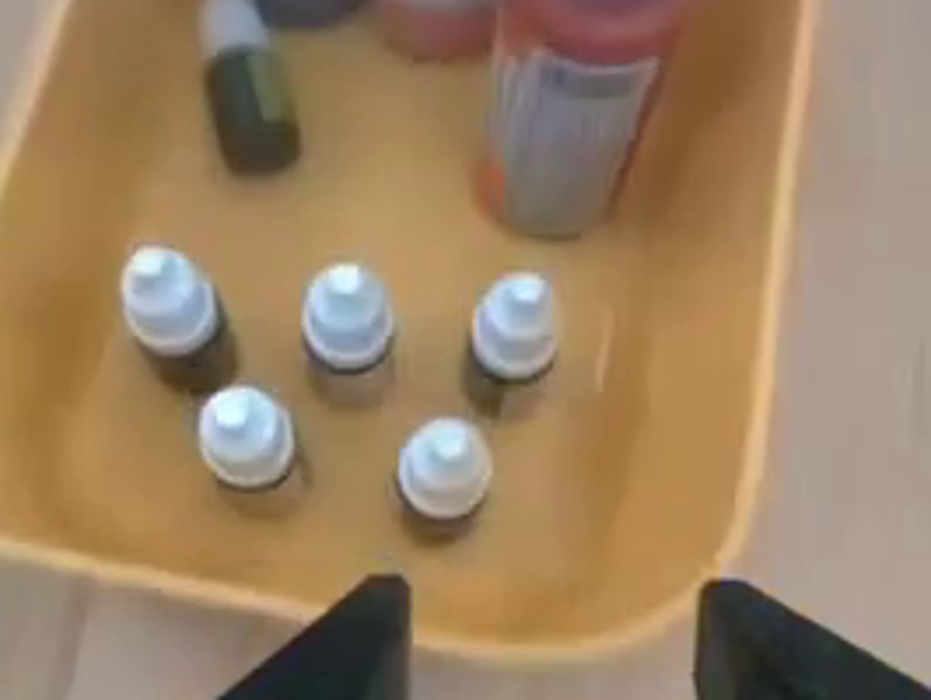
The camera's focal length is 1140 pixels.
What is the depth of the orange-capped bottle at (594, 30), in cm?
19.5
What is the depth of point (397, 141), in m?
0.266
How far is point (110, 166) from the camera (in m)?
0.244
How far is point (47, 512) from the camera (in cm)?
22.6
